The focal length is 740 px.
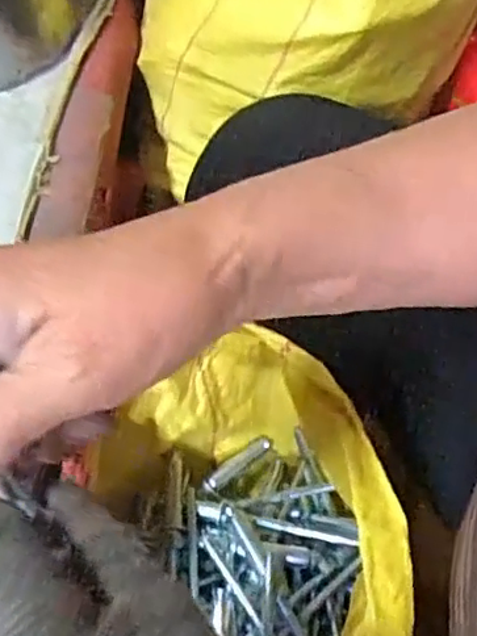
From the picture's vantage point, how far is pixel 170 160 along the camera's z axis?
1.842 feet

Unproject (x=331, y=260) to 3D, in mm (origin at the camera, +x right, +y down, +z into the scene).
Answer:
(33, -21, 269)

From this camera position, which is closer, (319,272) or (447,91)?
(319,272)

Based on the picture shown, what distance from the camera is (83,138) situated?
0.474m

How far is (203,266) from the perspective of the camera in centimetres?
23.1

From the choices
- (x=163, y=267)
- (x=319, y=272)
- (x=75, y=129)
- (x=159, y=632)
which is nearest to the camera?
(x=159, y=632)

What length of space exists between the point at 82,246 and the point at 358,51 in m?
0.323

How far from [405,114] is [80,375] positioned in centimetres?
40.5

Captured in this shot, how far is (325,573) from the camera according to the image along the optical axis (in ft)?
1.500

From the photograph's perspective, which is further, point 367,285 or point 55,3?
point 55,3

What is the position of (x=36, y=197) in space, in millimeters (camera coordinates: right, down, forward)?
(-121, -72, 435)

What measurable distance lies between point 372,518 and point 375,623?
0.154 ft

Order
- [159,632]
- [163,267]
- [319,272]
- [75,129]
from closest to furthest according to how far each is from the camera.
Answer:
[159,632]
[163,267]
[319,272]
[75,129]

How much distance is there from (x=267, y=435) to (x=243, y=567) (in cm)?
9.2

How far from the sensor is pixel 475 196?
28.0cm

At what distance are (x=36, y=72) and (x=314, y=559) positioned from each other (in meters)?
0.366

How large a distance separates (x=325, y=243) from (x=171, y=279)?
0.066m

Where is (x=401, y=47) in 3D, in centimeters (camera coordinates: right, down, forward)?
(10.6, -17.7, 49.4)

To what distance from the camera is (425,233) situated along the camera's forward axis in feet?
0.920

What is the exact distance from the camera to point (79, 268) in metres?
0.221

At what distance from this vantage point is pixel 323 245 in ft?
0.865

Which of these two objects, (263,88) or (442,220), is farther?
(263,88)

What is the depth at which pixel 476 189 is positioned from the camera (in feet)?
0.918
